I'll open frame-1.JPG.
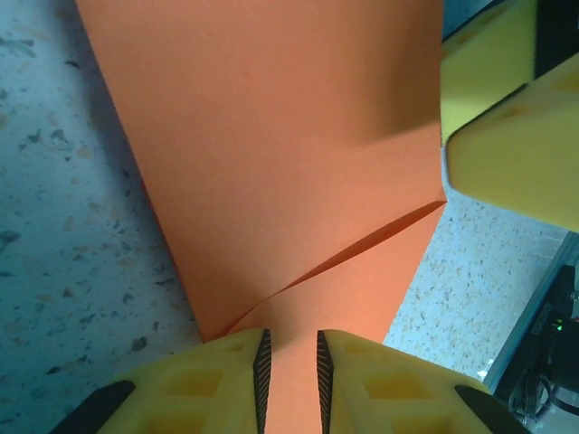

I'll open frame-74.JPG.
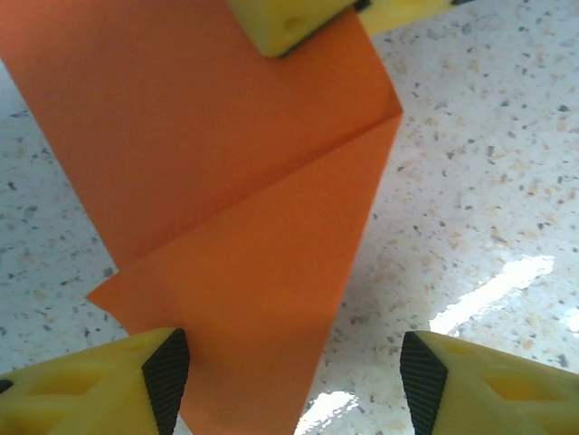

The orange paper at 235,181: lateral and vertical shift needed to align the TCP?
I'd say 0.020 metres to the left and 0.031 metres up.
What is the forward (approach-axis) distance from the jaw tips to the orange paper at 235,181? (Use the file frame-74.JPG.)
0.040 metres.
